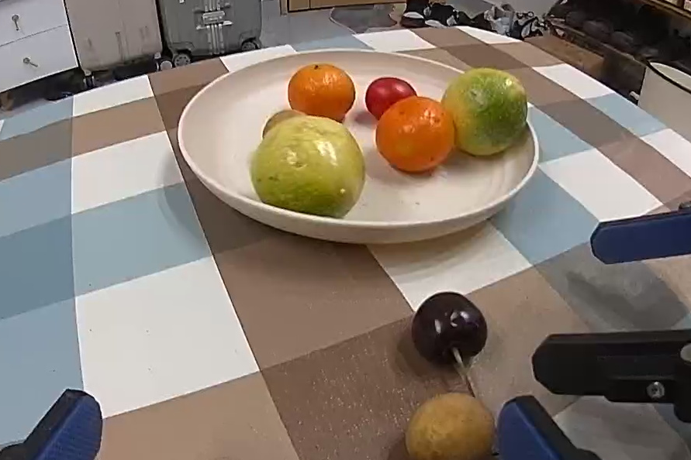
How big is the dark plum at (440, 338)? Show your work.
True size: about 2.6 cm
Opposite edges: (423, 358), (473, 303)
Size in pixels = sqrt((473 - 423)^2 + (358 - 303)^2) = 74 px
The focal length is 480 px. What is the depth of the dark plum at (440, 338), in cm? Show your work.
Depth = focal length * true size / size in pixels = 480 * 2.6 / 74 = 16.9 cm
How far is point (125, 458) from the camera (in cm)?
14.3
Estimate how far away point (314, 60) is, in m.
0.32
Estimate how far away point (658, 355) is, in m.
0.09
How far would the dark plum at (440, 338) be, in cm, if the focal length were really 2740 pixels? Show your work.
Depth = focal length * true size / size in pixels = 2740 * 2.6 / 74 = 96.3 cm
